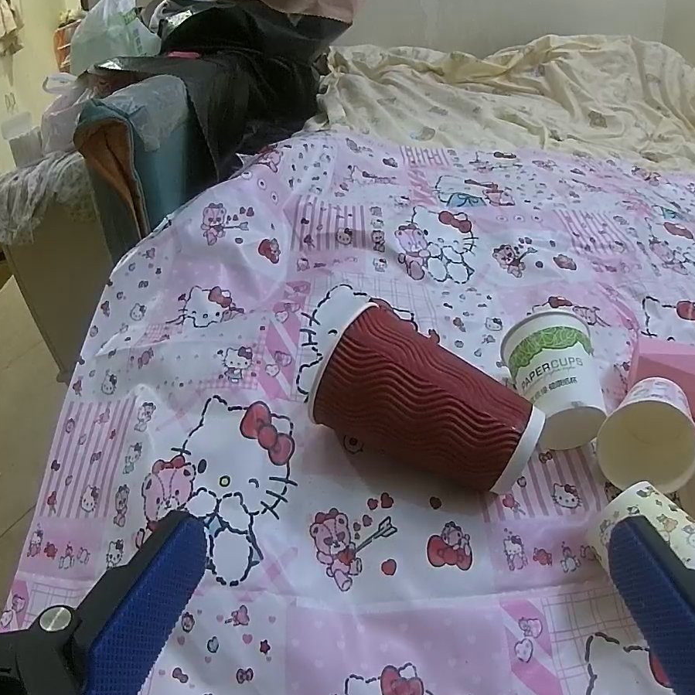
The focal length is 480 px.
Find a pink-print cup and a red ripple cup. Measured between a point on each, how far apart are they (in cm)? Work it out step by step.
Pink-print cup: at (649, 433), depth ≈ 27.1 cm
Red ripple cup: at (421, 400), depth ≈ 26.6 cm
Gap across the image ≈ 14.6 cm
Depth gap = 27.1 - 26.6 = 0.5 cm
Total distance = √(gap across the image² + depth gap²) = √(14.6² + 0.5²) = 14.6 cm
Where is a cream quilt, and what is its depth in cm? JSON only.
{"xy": [596, 93], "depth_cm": 112.5}
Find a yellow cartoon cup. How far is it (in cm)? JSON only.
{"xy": [672, 526], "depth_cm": 21.8}
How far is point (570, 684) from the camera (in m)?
0.207
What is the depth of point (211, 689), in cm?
18.9
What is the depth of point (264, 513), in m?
0.268
